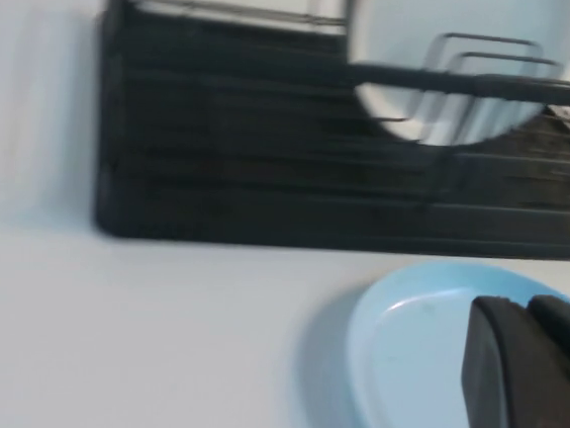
1. What's the range from the camera to the point at (510, 229) (cm)? Roughly is fine.
~43 cm
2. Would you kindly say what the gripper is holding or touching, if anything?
The gripper is at the light blue plate, but it isn't clear whether it is touching it.
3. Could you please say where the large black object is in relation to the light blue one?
Next to it, just behind
4. Order the point at (387, 28) and the plate at pixel (411, 358) by distance to the camera: which is closest?
the plate at pixel (411, 358)
5. Say the depth of the rack at pixel (271, 195). In cm, please. Roughly is fine.
~42 cm
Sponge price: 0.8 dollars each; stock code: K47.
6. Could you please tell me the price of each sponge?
0.8 dollars
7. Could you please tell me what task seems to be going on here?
Putting plates in a dish rack
